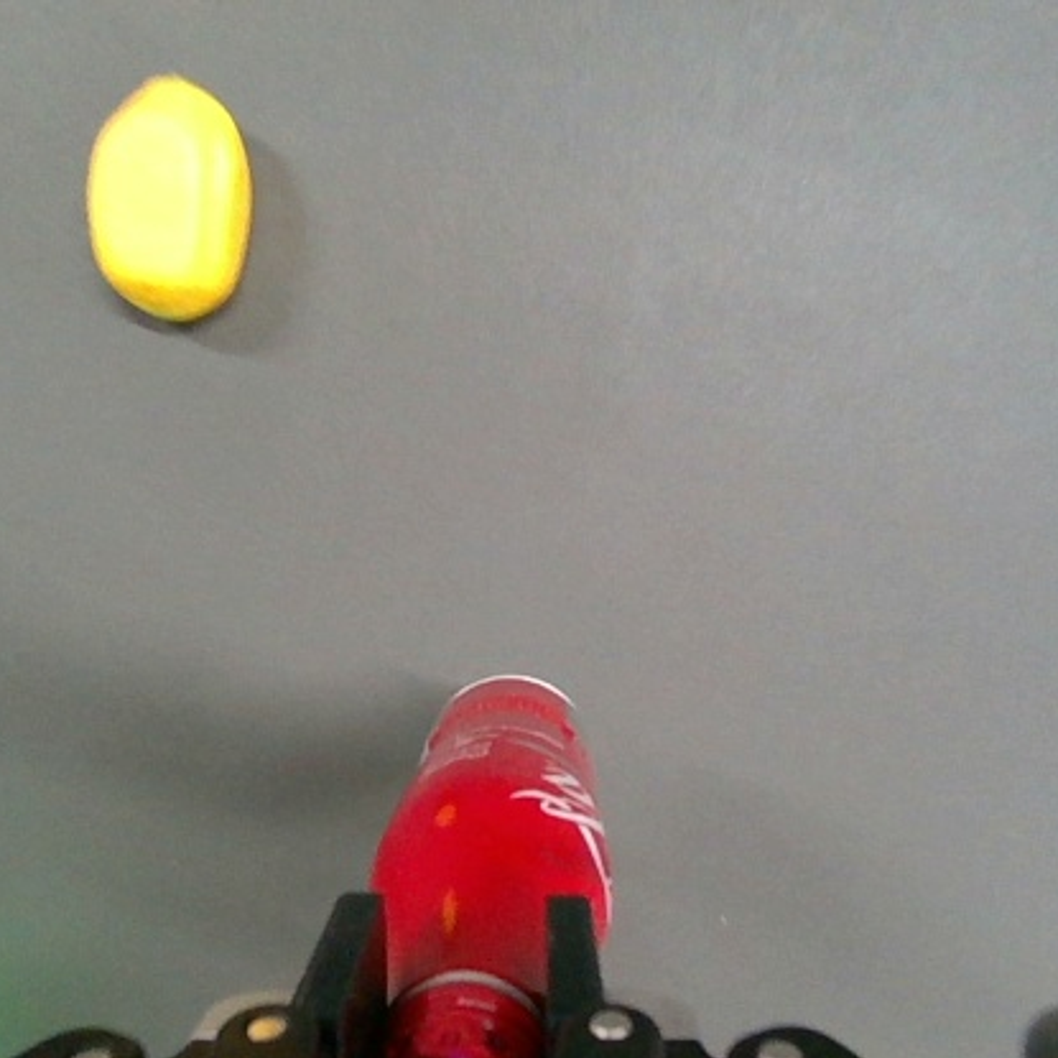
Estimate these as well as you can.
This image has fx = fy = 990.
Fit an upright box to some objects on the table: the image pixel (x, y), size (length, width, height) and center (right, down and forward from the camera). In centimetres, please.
yellow lemon: [169, 195]; [7.9, 5.2, 4.4]; [-12.7, -11.8, 36.7] cm

